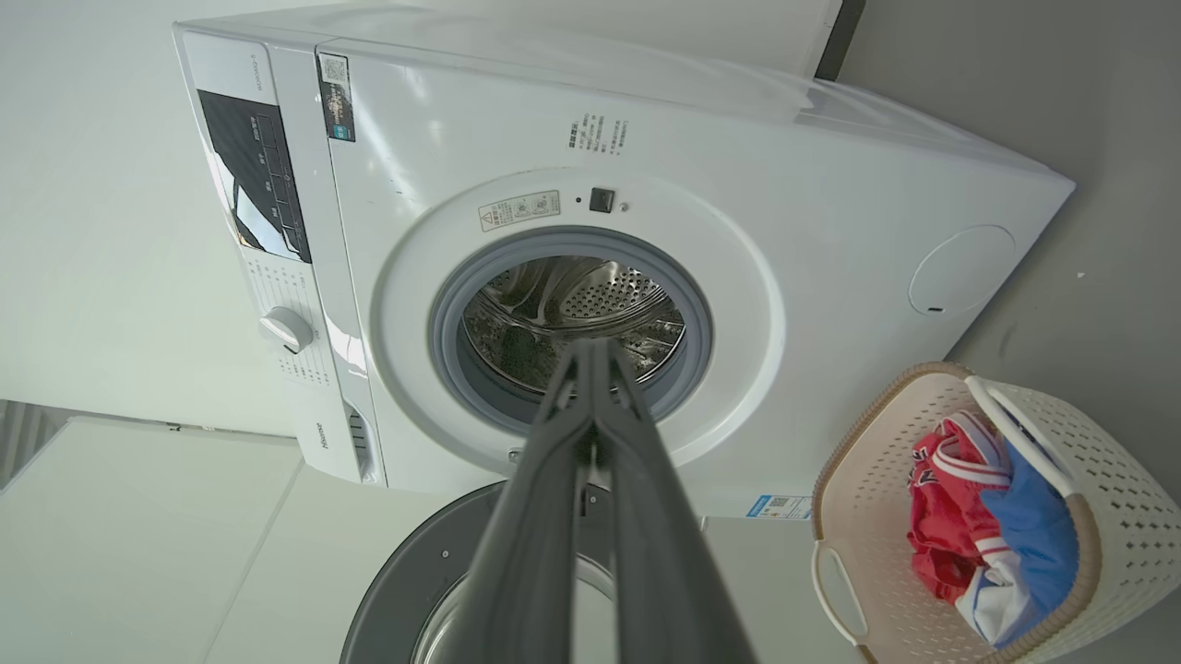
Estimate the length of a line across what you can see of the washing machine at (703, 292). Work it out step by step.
Real size ≈ 82.2 cm
Edge pixels: (228, 223), (963, 331)
Size in pixels = sqrt((963 - 228)^2 + (331 - 223)^2) = 743 px
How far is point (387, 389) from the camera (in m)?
0.570
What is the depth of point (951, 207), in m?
0.432
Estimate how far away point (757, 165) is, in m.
0.403
